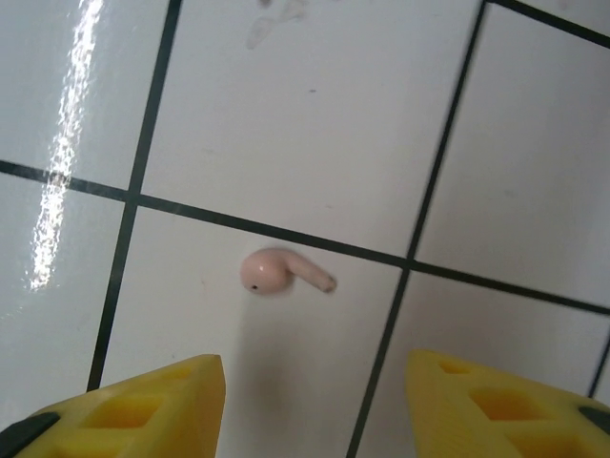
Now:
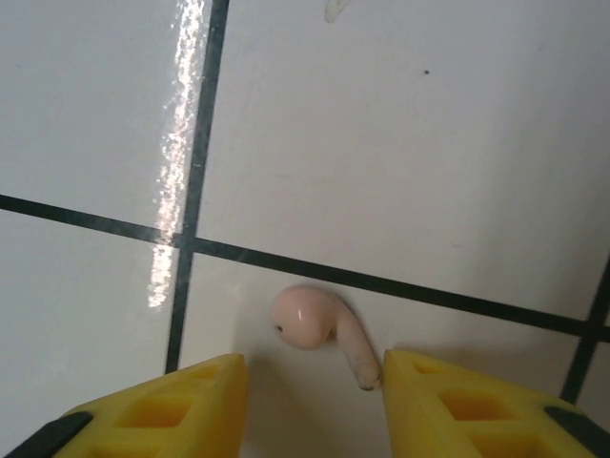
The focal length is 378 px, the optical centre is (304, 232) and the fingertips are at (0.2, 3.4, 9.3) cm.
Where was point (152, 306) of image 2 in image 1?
[96, 250]
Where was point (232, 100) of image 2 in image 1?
[175, 91]
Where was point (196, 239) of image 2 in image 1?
[141, 196]
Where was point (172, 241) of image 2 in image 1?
[118, 196]
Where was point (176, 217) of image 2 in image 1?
[122, 175]
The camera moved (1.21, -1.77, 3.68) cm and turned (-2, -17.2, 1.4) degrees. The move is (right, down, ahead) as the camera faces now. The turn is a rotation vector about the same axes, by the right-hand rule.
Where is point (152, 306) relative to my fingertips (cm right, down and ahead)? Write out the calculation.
Same point in image 1: (96, 250)
Lens distortion: small
Without the rotation = (96, 250) rotated by (2, 17.2, -1.4) degrees = (227, 239)
Parallax in x = 227 - 152 = 75 px
Pixels from centre = 227 - 304 = -77 px
Depth = (focal length × move right - pixels from centre × move ahead) / parallax = (378 × 1.21 - (-77) × 3.68) / 75 = (457.38 - (-283.36)) / 75 = 740.74 / 75 = 9.9 cm
Right of the camera = (x - centre x) × depth / focal length = (152 - 304) × 9.9 / 378 = -4.0 cm
Down from the camera = (y - centre y) × depth / focal length = (306 - 232) × 9.9 / 378 = 1.9 cm
From the fingertips = (right, down, depth) - fingertips = (-4.0, 1.9, 9.9) - (0.2, 3.4, 9.3) = (-4.2, -1.5, 0.6) cm
If I closed now, would that point be between the fingertips? maybe
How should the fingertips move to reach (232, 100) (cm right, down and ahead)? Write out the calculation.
Same point in image 1: (175, 91)
Lens distortion: small
Without the rotation = (175, 91) rotated by (2, 17.2, -1.4) degrees = (289, 86)
Parallax in x = 289 - 232 = 57 px
Pixels from centre = 289 - 304 = -15 px
Depth = (focal length × move right - pixels from centre × move ahead) / parallax = (378 × 1.21 - (-15) × 3.68) / 57 = (457.38 - (-55.2)) / 57 = 512.58 / 57 = 9.0 cm
Right of the camera = (x - centre x) × depth / focal length = (232 - 304) × 9.0 / 378 = -1.7 cm
Down from the camera = (y - centre y) × depth / focal length = (100 - 232) × 9.0 / 378 = -3.1 cm
From the fingertips = (right, down, depth) - fingertips = (-1.7, -3.1, 9.0) - (0.2, 3.4, 9.3) = (-1.9, -6.5, -0.3) cm
If I closed now, would that point be between the fingertips? no
